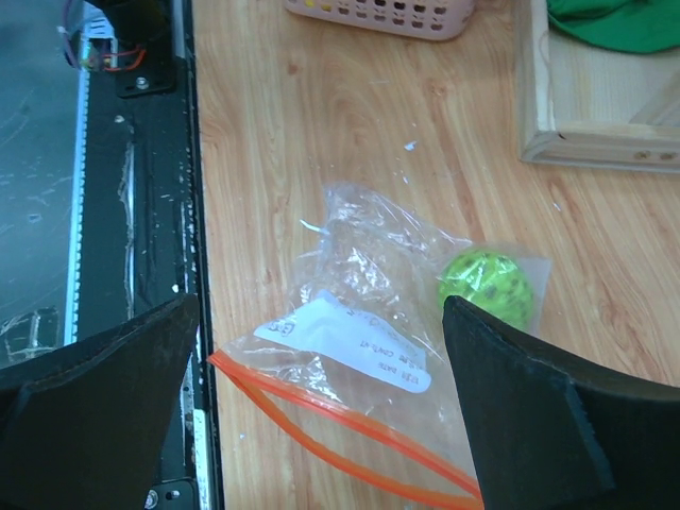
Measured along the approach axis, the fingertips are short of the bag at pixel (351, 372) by 1.6 inches.
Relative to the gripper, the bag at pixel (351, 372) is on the right.
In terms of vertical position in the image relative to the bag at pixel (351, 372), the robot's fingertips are further up.
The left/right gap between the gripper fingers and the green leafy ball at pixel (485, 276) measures 4.6 inches to the right.
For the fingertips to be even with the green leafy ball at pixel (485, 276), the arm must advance 4.2 inches.
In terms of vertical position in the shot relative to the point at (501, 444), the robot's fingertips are further up.
